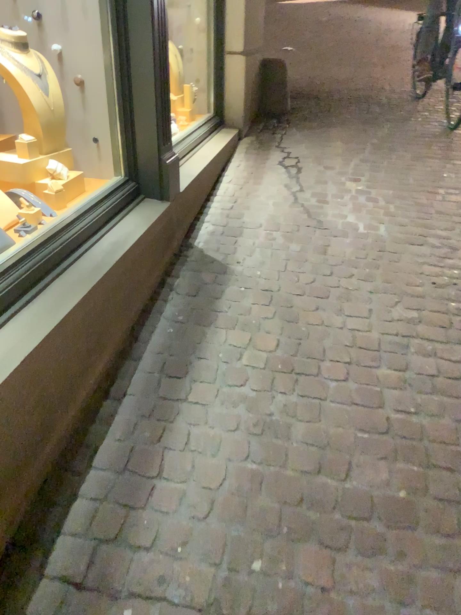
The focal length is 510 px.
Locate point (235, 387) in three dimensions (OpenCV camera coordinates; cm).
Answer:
(2, 30, 178)

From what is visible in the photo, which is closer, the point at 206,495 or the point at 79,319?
the point at 206,495

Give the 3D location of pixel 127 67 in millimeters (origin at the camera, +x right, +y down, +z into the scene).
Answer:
(-434, -990, 2162)

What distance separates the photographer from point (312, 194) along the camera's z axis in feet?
10.5

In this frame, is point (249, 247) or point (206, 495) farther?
point (249, 247)

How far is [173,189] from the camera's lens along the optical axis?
2463mm

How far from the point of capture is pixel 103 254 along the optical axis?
1.85m

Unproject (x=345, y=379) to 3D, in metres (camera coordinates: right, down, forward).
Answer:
(0.41, 0.28, 1.81)

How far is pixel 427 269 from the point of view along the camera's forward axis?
2.45m

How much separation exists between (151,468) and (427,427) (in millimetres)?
876

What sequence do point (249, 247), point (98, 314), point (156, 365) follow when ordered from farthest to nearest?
point (249, 247) > point (156, 365) > point (98, 314)

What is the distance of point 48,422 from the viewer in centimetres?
146

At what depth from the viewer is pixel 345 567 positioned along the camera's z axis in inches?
49.4

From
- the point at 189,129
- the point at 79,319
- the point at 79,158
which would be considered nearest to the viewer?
the point at 79,319

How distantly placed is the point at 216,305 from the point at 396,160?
2309mm

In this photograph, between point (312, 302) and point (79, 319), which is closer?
point (79, 319)

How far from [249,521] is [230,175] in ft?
8.31

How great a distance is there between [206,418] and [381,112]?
14.0 ft

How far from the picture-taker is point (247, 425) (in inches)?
64.3

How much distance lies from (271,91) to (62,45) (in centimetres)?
282

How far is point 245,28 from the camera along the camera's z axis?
3.80 meters

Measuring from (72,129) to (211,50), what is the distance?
1976mm

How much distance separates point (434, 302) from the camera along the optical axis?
7.25 feet
